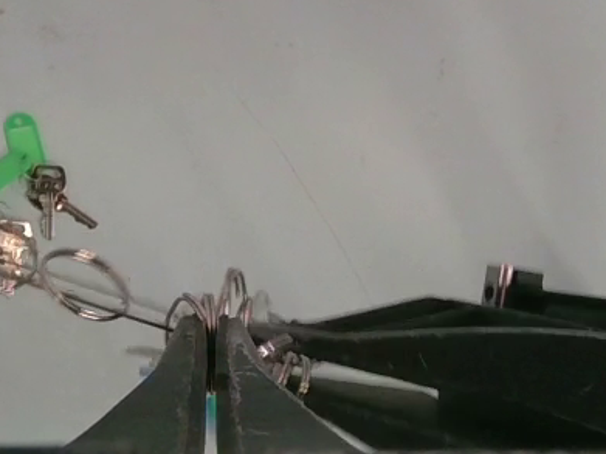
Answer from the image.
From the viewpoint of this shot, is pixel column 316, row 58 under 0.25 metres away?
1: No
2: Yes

1

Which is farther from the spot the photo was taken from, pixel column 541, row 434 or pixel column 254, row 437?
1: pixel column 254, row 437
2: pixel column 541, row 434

2

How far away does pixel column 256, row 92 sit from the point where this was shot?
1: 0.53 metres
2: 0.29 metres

1

